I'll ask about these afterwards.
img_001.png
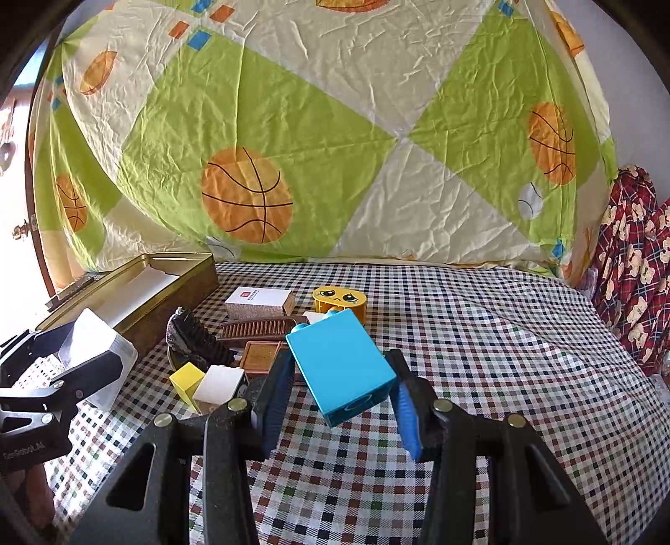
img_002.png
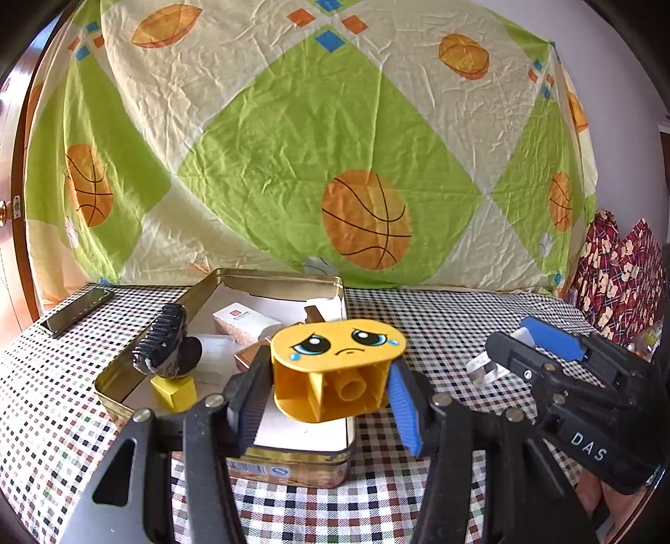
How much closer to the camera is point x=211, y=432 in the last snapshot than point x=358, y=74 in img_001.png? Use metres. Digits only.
0.219
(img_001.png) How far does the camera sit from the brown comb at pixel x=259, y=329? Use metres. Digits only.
0.246
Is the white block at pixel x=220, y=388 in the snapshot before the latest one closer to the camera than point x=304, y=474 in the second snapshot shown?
no
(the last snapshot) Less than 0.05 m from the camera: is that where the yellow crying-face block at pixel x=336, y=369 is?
no
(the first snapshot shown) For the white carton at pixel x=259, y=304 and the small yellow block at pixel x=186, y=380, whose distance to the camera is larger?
white carton
